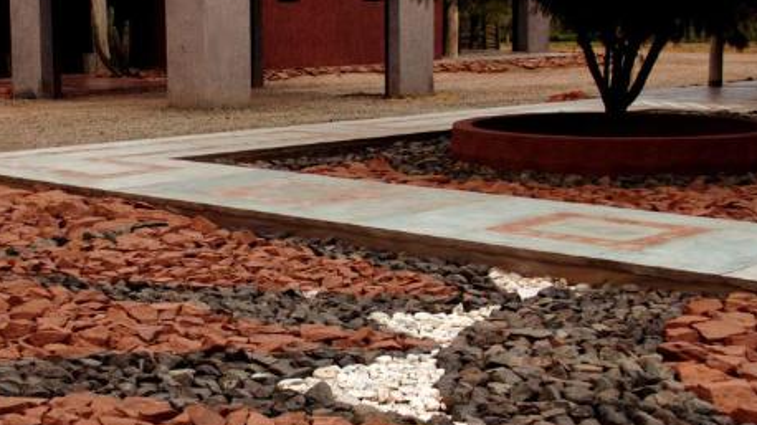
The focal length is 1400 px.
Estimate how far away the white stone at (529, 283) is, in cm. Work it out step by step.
Endpoints: (489, 271), (562, 283)
Actual size ~ 33.2 cm
Size in pixels = sqrt((562 - 489)**2 + (283 - 271)**2) = 74 px
Depth = focal length * actual size / size in pixels = 1400 * 33.2 / 74 = 628.1 cm
